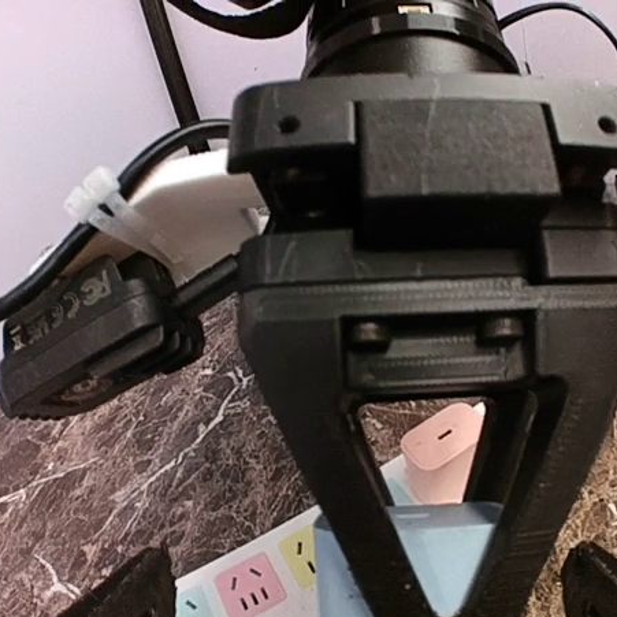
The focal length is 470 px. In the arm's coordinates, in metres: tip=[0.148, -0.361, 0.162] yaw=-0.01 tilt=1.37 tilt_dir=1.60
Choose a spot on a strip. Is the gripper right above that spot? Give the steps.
Strip: pixel (231, 602)
Spot straight below the gripper: (375, 579)
Offset right in the picture ≈ -0.099 m
Offset up in the picture ≈ 0.045 m (measured in the arm's xy plane; from this camera angle, the point appears below the landing spot)
Picture right, in the arm's axes = (cos(yaw), sin(yaw)) = (cos(-0.01), sin(-0.01)) = (1.000, -0.010)
Picture up, in the arm's axes = (-sin(yaw), cos(yaw)) = (0.010, 1.000)
Move = offset right * picture right + offset up * picture up = -0.099 * (1.000, -0.010) + 0.045 * (0.010, 1.000) = (-0.099, 0.046) m
Target = tip + move = (0.148, -0.361) + (-0.099, 0.046) = (0.049, -0.315) m
Length of the move = sqrt((-0.099)^2 + 0.046^2) = 0.109 m
Lined up (within 0.02 m)? 0.109 >= 0.02, so no
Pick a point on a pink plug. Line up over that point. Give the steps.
Pink plug: pixel (441, 452)
Spot straight below the gripper: (375, 579)
Offset right in the picture ≈ 0.018 m
Offset up in the picture ≈ 0.099 m
Picture right, in the arm's axes = (cos(yaw), sin(yaw)) = (cos(-0.01), sin(-0.01)) = (1.000, -0.010)
Picture up, in the arm's axes = (-sin(yaw), cos(yaw)) = (0.010, 1.000)
Move = offset right * picture right + offset up * picture up = 0.018 * (1.000, -0.010) + 0.099 * (0.010, 1.000) = (0.019, 0.099) m
Target = tip + move = (0.148, -0.361) + (0.019, 0.099) = (0.167, -0.262) m
Length of the move = sqrt(0.019^2 + 0.099^2) = 0.101 m
Already lined up (within 0.02 m)? 0.101 >= 0.02, so no
